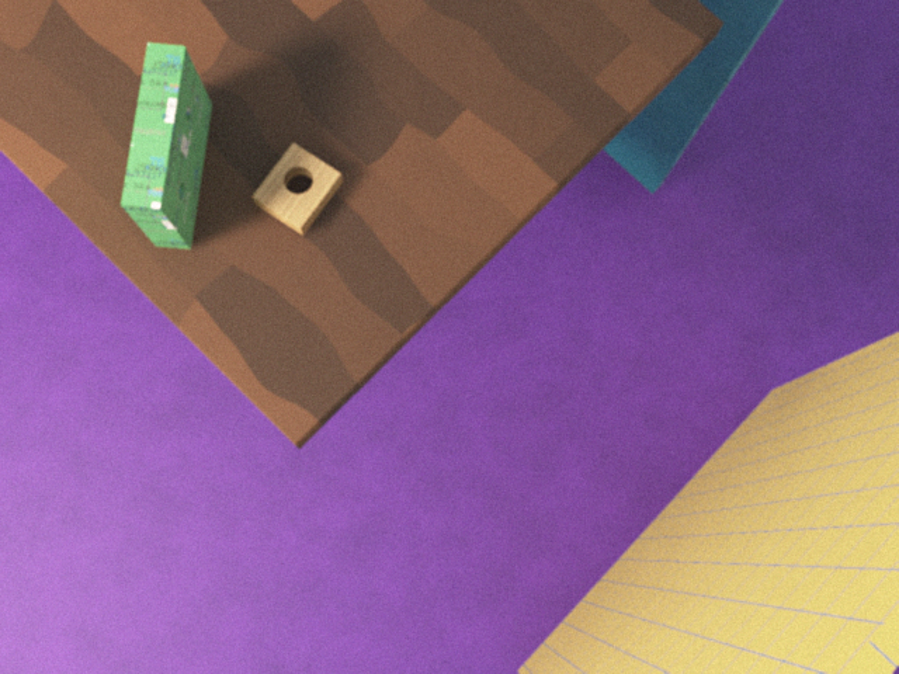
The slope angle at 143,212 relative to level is 88°.
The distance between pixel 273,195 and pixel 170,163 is 10 cm.
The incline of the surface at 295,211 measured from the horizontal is 0°.
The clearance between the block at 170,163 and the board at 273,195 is 5 cm.
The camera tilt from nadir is 12°.
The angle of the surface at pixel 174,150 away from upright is 2°.
